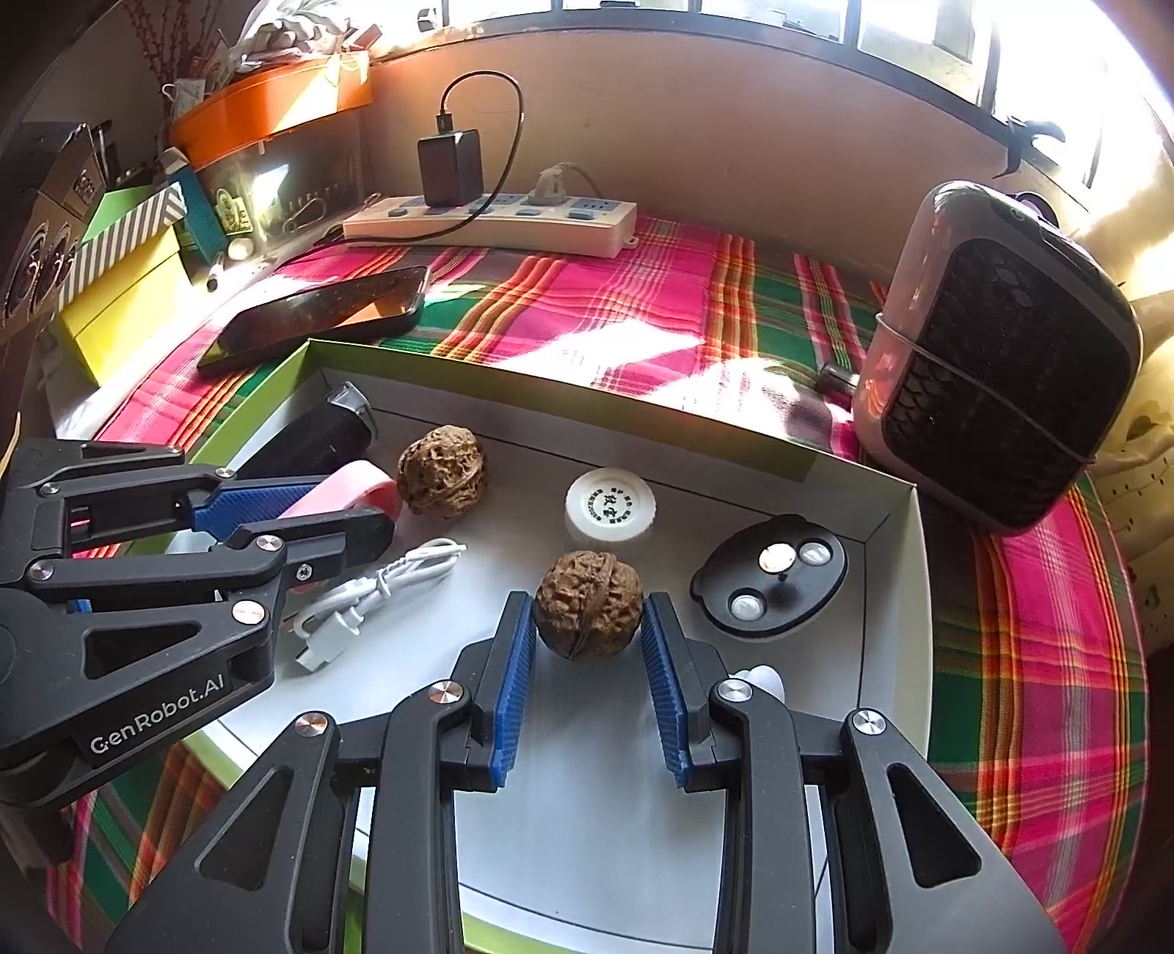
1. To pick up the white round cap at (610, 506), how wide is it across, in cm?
2.6 cm.
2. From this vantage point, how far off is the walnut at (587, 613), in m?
0.105 m.
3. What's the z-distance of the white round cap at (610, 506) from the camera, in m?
0.129 m.
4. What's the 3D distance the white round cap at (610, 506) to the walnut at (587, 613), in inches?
1.4 in.
